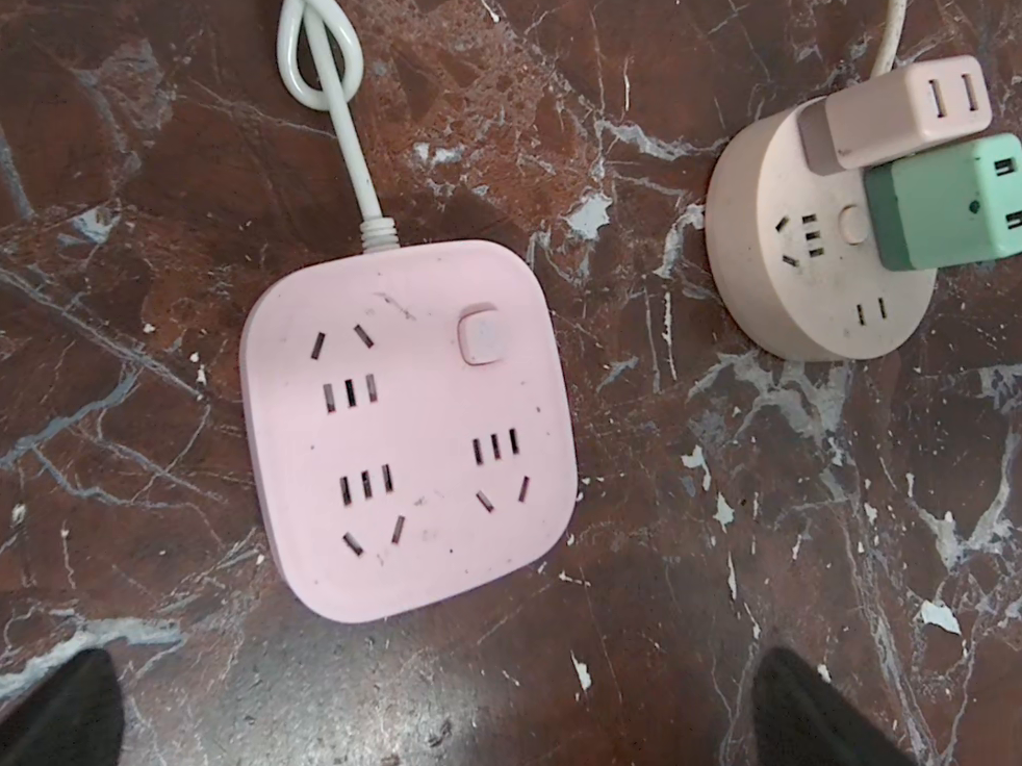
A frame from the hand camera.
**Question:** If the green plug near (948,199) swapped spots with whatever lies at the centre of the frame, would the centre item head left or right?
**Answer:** Right

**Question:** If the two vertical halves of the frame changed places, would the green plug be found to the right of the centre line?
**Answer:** No

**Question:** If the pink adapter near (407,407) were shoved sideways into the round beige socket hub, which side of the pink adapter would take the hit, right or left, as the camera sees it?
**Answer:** Right

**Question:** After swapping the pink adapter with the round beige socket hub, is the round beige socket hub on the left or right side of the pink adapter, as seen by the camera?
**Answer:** Left

